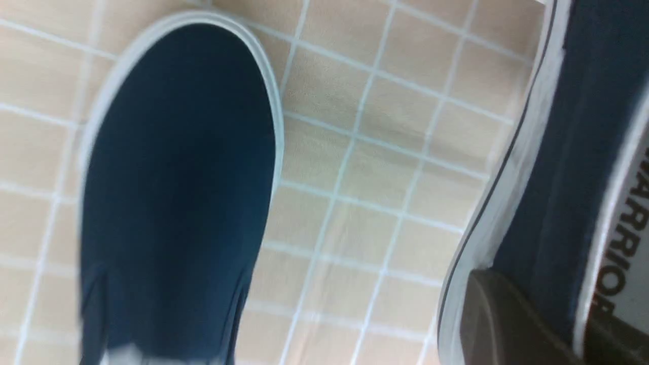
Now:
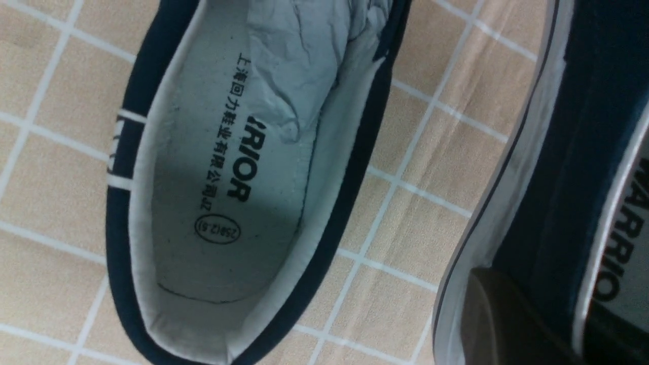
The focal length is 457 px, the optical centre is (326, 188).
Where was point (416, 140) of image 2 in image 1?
[286, 345]
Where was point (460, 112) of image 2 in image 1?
[316, 318]
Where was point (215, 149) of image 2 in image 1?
out of view
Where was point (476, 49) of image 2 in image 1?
[320, 274]
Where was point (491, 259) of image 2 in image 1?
on the gripper
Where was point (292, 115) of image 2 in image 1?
out of view
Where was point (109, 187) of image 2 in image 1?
out of view
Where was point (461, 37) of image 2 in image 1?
[306, 269]
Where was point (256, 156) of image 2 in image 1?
out of view
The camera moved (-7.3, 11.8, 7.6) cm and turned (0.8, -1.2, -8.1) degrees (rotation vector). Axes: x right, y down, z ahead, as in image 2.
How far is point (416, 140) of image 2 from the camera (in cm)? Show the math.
Match in image 1: (286, 345)
Lens distortion: small
With the camera's turn undone = (286, 345) rotated by (-0.8, 1.2, 8.1) degrees = (273, 345)
Shift in y = 345 - 140 = 205 px
Pixels from centre = 345 - 188 = 157 px
Depth = (focal length × move down - pixels from centre × move ahead) / shift = (457 × 11.8 - 157 × 7.6) / 205 = (5392.6 - 1193.2) / 205 = 4199.4 / 205 = 20.5 cm
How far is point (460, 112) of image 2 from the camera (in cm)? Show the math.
Match in image 1: (316, 318)
Lens distortion: small
With the camera's turn undone = (316, 318) rotated by (-0.8, 1.2, 8.1) degrees = (307, 323)
Shift in y = 323 - 112 = 211 px
Pixels from centre = 323 - 188 = 135 px
Depth = (focal length × move down - pixels from centre × move ahead) / shift = (457 × 11.8 - 135 × 7.6) / 211 = (5392.6 - 1026) / 211 = 4366.6 / 211 = 20.7 cm
